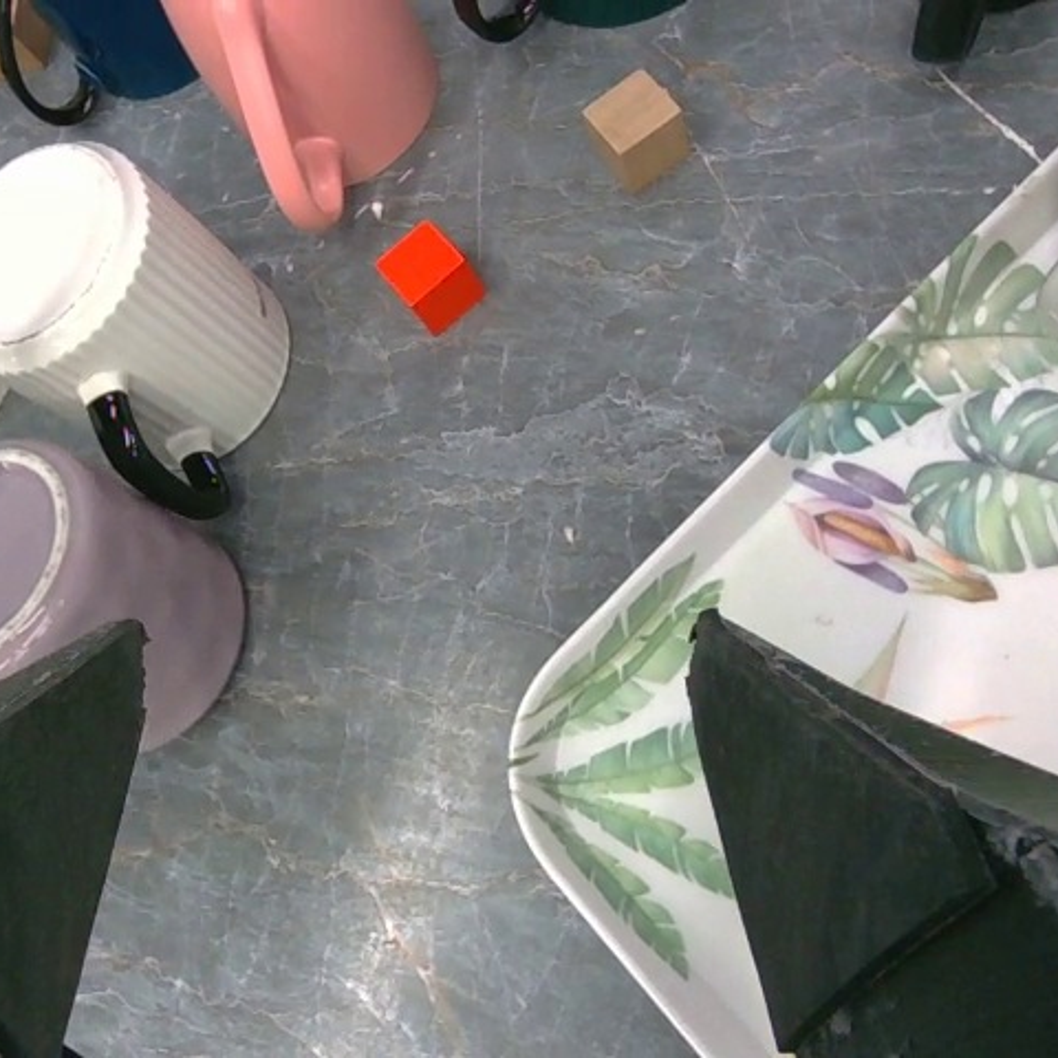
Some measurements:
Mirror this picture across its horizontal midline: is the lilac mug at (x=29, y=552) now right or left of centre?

left

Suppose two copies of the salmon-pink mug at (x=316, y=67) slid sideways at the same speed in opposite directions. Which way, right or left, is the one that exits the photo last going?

right

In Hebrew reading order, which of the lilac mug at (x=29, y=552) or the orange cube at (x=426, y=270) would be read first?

the orange cube

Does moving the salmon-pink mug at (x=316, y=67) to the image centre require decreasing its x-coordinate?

no

